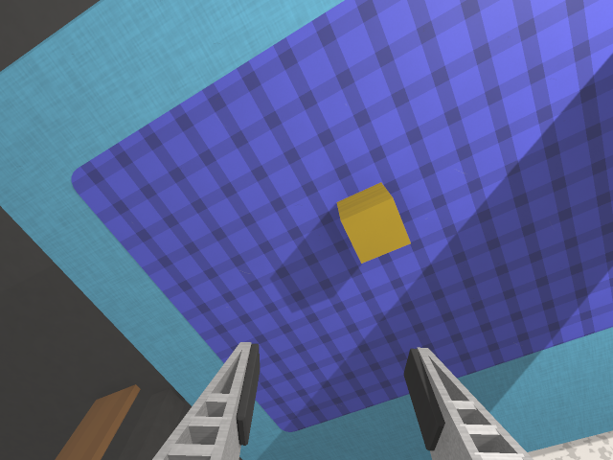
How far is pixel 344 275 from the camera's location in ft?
0.791

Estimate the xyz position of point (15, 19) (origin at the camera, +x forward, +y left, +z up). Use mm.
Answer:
(950, 884, 639)

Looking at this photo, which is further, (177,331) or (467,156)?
(177,331)

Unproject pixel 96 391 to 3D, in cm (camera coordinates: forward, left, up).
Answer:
(162.8, 109.5, -84.1)

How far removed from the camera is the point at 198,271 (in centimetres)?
24.2

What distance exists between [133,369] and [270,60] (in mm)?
1797

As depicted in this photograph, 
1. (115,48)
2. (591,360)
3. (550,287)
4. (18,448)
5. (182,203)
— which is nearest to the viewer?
(115,48)

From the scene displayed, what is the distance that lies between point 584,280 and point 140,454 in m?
1.685

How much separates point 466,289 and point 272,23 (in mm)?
229

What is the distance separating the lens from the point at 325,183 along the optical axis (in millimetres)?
211

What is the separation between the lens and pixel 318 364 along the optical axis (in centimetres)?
28.1

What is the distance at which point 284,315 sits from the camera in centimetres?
25.8

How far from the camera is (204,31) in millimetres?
176

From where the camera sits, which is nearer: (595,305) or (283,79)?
(283,79)

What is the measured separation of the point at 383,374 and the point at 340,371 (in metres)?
0.039

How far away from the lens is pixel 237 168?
0.681 ft

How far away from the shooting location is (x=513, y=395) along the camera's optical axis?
29.4cm
